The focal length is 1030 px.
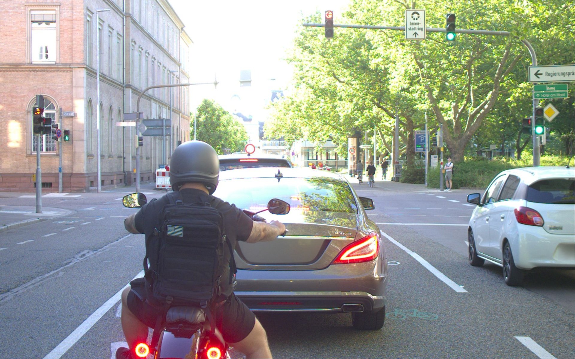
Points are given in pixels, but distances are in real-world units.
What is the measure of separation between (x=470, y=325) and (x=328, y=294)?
2193 millimetres

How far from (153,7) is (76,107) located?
21.1 metres

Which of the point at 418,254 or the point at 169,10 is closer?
the point at 418,254

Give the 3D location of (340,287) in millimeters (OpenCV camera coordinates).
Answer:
(434, 871, 8049)

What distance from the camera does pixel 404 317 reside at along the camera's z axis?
10.1 metres

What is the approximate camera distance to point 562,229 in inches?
454

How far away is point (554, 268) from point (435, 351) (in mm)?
3793

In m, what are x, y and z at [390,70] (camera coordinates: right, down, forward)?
(7.08, -7.05, 69.22)

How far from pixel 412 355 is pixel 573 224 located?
4259 millimetres

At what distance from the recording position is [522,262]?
40.1 feet

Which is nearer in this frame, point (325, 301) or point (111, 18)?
point (325, 301)

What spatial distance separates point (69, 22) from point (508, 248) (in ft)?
127

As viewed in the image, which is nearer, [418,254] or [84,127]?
[418,254]

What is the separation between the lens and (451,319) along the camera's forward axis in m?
9.87

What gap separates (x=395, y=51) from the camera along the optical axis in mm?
60011

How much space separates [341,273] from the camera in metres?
8.14

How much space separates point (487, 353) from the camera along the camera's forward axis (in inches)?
325

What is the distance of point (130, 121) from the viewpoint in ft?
171

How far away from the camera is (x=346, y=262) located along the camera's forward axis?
8119 millimetres

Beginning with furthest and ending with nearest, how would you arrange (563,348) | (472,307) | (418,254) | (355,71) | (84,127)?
(355,71) > (84,127) > (418,254) > (472,307) > (563,348)

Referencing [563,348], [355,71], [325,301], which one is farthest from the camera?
[355,71]

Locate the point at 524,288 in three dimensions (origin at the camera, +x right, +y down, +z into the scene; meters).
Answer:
(2.79, 1.31, 11.99)

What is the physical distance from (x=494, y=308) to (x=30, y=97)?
4073 cm
